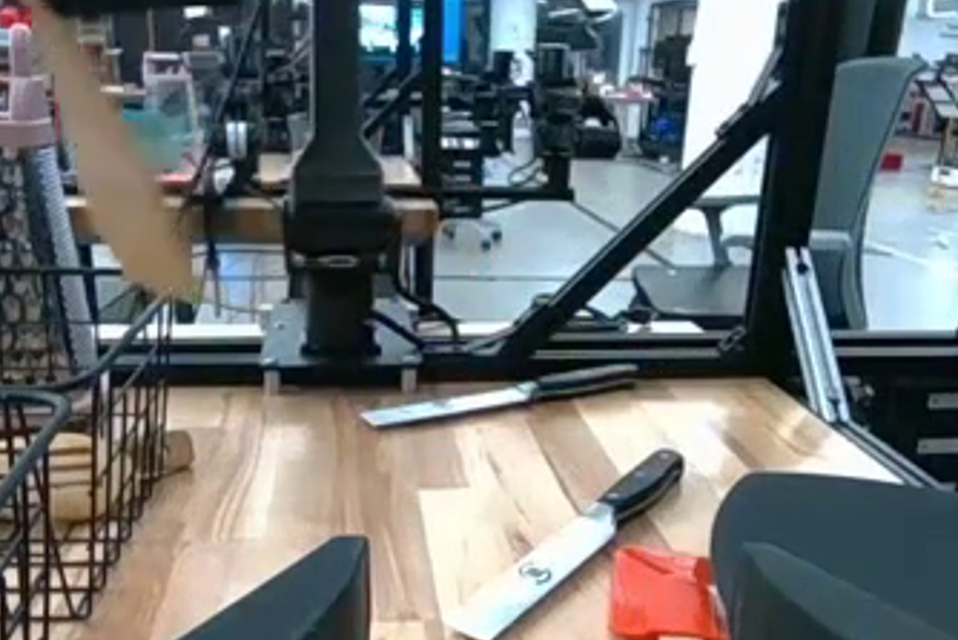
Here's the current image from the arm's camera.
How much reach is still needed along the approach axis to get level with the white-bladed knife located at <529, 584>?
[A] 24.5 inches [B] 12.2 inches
[B] 12.2 inches

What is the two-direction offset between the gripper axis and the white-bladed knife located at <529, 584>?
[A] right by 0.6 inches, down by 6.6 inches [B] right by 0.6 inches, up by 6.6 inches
[A] right by 0.6 inches, down by 6.6 inches

